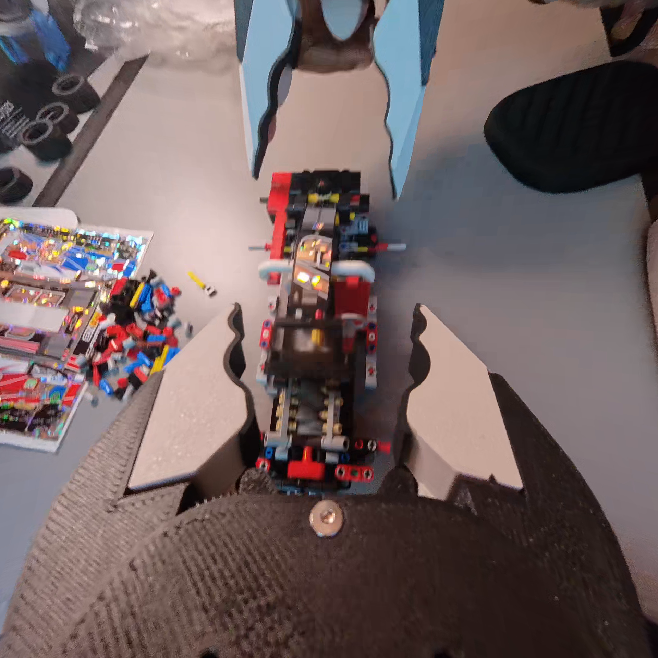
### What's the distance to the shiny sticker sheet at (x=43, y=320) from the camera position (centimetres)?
roughly 25.0cm

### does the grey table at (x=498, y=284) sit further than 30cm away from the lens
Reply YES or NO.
NO

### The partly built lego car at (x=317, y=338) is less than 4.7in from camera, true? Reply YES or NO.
NO

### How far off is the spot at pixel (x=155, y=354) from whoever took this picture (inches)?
roughly 9.0in

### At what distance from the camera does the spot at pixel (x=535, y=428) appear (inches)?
roughly 2.8in

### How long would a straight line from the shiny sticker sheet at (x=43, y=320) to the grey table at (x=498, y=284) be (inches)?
roughly 15.8in

